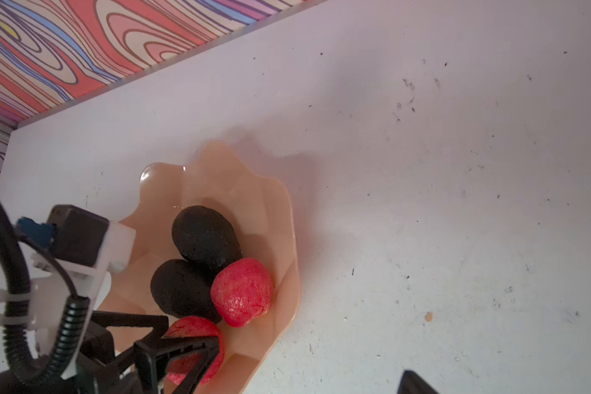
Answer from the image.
Q: Compared with the spot now at the image centre, does the dark avocado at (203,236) slip out of the picture earlier or later when the camera turns right?
A: earlier
Q: Which image half, right or left, should the arm drop a lid in so it is on the other side from the dark avocado?
A: right
